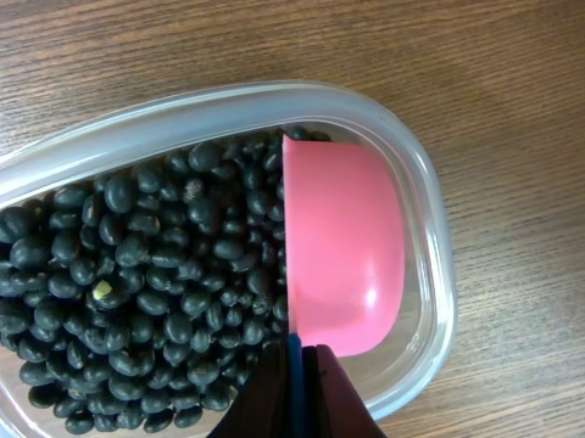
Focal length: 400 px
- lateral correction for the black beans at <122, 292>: left
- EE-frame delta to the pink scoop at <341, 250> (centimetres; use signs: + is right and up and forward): +1, +2, +3
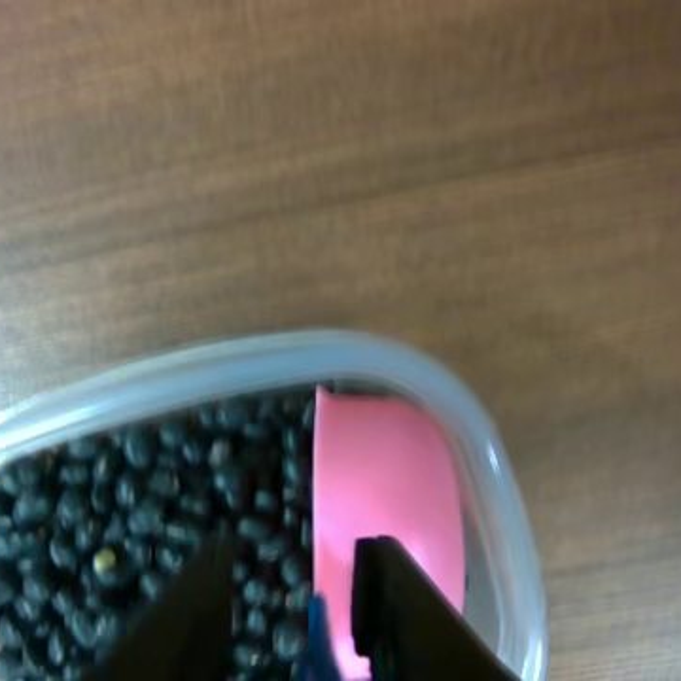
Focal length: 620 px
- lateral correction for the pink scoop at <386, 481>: right
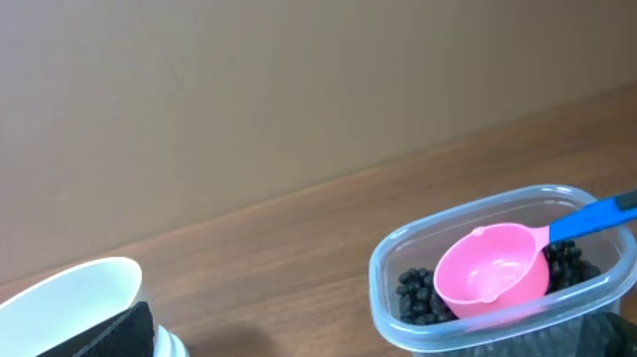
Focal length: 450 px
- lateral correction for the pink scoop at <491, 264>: right
